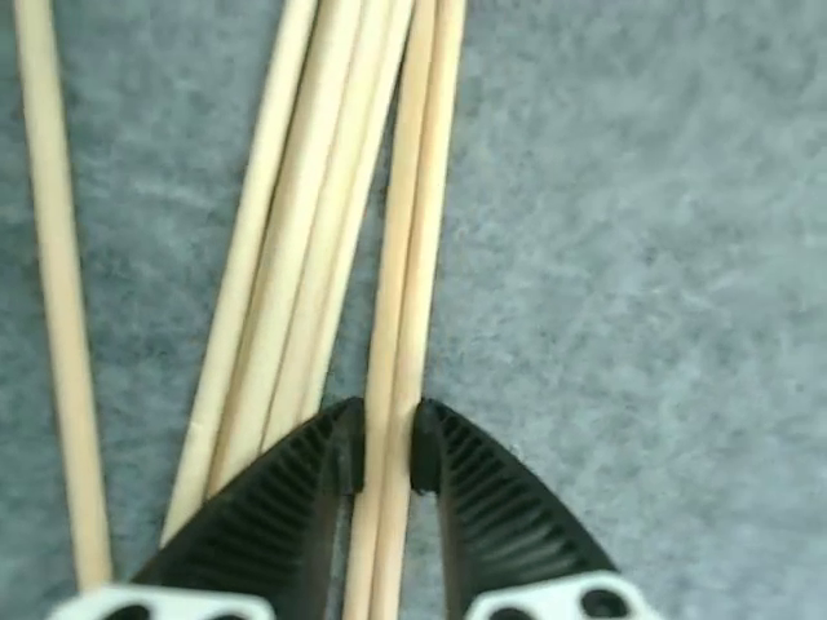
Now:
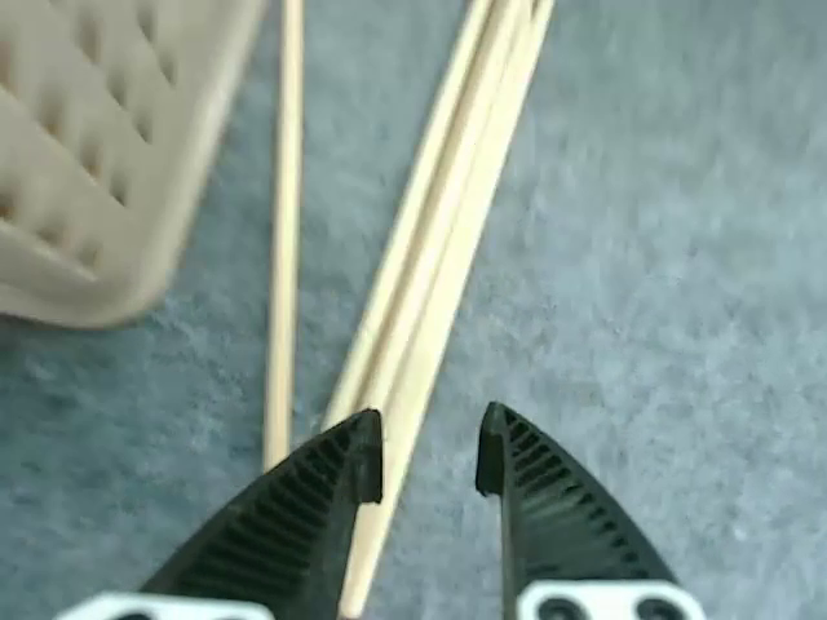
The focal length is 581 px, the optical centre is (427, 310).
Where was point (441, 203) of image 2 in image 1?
[290, 219]
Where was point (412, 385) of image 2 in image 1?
hidden
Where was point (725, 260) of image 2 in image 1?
[691, 262]
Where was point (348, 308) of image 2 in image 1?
[171, 378]
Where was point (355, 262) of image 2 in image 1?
[177, 313]
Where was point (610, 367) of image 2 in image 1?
[531, 423]
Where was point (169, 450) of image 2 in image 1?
out of view
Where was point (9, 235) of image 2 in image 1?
out of view
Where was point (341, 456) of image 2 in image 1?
on the gripper
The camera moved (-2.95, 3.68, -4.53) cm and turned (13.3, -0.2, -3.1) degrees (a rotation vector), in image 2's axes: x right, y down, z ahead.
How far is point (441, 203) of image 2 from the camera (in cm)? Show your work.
Match in image 1: (290, 219)
Lens distortion: small
Corrected for the turn = (290, 219) rotated by (-13.3, 0.2, 3.1) degrees = (295, 348)
Disparity in x = 295 - 441 = -146 px
Pixels from centre = 295 - 427 = -132 px
Depth = (focal length * move right - pixels from centre * move ahead) / disparity = (581 * (-2.95) - (-132) * (-4.53)) / (-146) = (-1713.95 - 597.96) / (-146) = -2311.91 / (-146) = 15.8 cm
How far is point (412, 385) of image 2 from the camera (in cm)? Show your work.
Match in image 1: hidden, so can't triangulate
Depth by eye: about 14.8 cm
